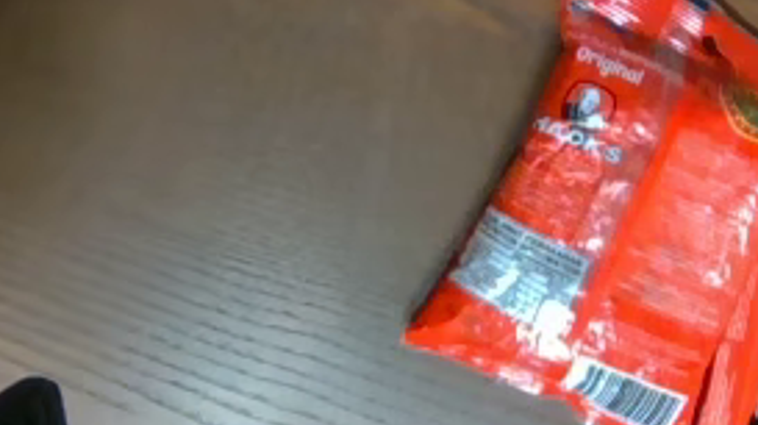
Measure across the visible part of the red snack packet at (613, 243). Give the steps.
True size ≈ 15.4 cm
Endpoints: (540, 393), (725, 17)
Apparent size = √((725 − 540)² + (393 − 17)²) = 419 px
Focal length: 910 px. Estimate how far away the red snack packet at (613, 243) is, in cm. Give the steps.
Depth = focal length × true size ÷ apparent size = 910 × 15.4 ÷ 419 = 33.4 cm
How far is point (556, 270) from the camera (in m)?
0.315
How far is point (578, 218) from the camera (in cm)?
31.5
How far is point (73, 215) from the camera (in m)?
0.350
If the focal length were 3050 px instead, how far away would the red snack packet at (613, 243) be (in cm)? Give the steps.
Depth = focal length × true size ÷ apparent size = 3050 × 15.4 ÷ 419 = 112.1 cm
